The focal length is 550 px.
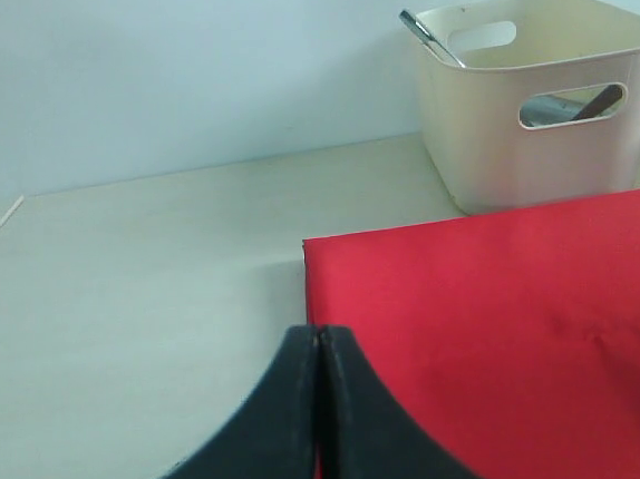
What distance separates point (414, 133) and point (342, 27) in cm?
16.7

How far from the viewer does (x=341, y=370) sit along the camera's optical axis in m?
0.10

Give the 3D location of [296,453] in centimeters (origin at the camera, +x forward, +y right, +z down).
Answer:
(7.1, -0.3, 2.7)

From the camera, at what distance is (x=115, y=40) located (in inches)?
24.71

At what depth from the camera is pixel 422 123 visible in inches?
25.58

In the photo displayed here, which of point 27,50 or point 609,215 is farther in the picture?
point 27,50

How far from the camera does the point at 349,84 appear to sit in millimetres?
682

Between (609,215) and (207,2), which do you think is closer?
(609,215)

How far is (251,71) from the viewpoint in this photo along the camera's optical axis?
0.66 meters

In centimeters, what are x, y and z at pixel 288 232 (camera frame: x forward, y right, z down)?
(55.1, -3.2, -0.7)

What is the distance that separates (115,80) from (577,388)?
58.1 cm

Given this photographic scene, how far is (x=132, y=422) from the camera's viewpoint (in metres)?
0.37

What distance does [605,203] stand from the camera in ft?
1.48

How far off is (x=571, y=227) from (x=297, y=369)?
1.301ft

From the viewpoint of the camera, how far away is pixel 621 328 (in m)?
0.36

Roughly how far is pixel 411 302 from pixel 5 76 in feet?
1.80

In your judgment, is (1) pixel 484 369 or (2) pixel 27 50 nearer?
(1) pixel 484 369

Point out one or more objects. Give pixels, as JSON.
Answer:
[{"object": "cream bin", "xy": [539, 100]}]
